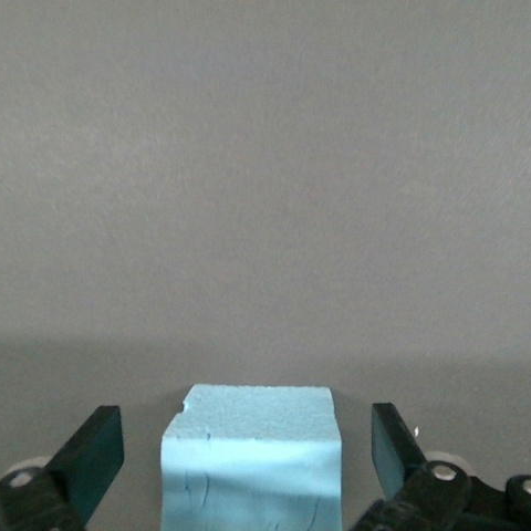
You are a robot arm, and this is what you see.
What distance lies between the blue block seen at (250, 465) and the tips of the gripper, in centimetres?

about 2.4 cm

